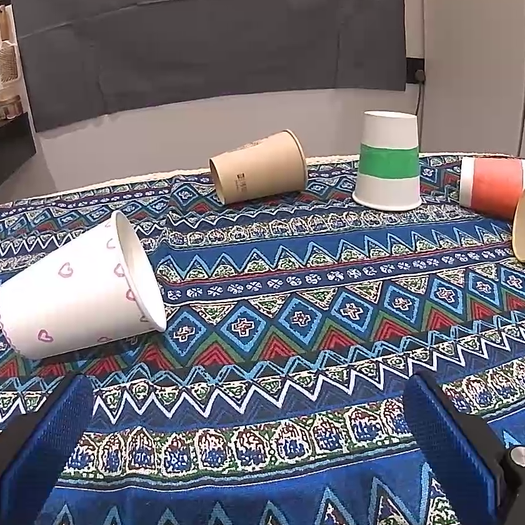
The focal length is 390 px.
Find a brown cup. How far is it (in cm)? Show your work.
Location: (262, 168)
Endpoints: (215, 186), (304, 156)
Apparent span = √((304 - 215)² + (186 - 156)²) = 94 px
Physical span ≈ 9.4 cm
Depth = focal length · physical span / apparent span = 390 · 9.4 / 94 = 39.0 cm
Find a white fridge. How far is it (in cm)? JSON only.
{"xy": [522, 30], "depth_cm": 58.5}
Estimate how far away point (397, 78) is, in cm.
106.5
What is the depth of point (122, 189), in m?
0.463
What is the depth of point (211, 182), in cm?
44.3
